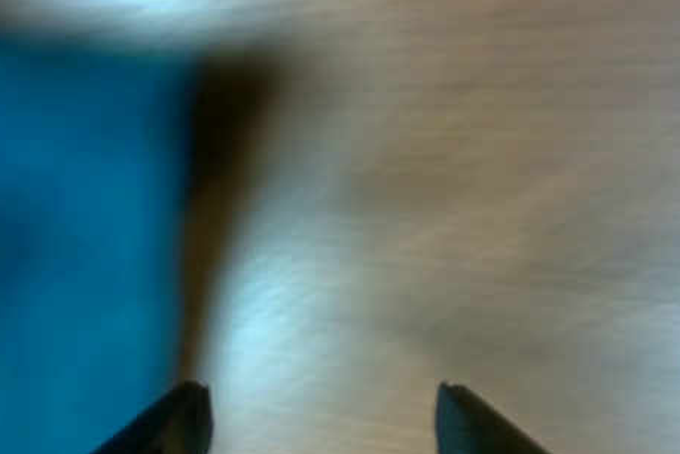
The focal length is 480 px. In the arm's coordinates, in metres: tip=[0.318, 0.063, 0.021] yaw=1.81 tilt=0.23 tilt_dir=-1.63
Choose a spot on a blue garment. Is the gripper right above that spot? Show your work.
Blue garment: pixel (18, 137)
Going straight down, the gripper lands at: (353, 311)
Gap right in the picture ≈ -0.094 m
Gap up in the picture ≈ 0.042 m
Picture right, in the arm's axes = (cos(yaw), sin(yaw)) = (cos(1.81), sin(1.81)) = (-0.237, 0.972)
Picture up, in the arm's axes = (-sin(yaw), cos(yaw)) = (-0.972, -0.237)
Move = gap right * picture right + gap up * picture up = -0.094 * (-0.237, 0.972) + 0.042 * (-0.972, -0.237) = (-0.019, -0.101) m
New position = tip + move = (0.318, 0.063) + (-0.019, -0.101) = (0.299, -0.038) m
Length of the move = sqrt((-0.019)^2 + (-0.101)^2) = 0.103 m
Lined up (within 0.02 m)? 0.103 >= 0.02, so no
